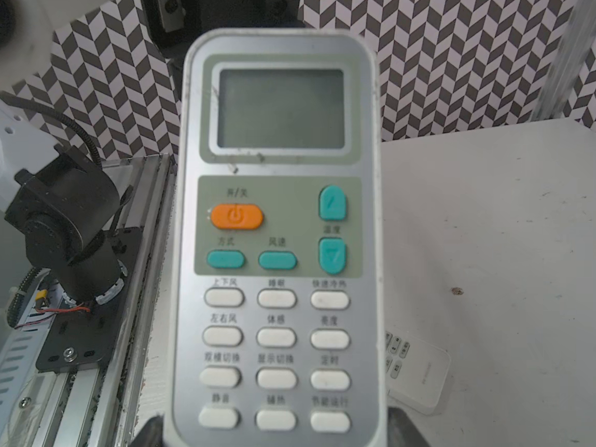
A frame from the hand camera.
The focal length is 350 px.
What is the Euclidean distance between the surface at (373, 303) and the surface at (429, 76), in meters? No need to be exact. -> Approximately 0.66 m.
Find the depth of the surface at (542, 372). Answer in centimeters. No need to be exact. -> Approximately 32 cm.
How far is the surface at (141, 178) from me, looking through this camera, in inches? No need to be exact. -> Approximately 23 in.
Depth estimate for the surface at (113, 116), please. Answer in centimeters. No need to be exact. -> Approximately 60 cm.
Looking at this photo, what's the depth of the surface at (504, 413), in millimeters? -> Approximately 288 mm.
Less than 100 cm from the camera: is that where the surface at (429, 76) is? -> Yes.
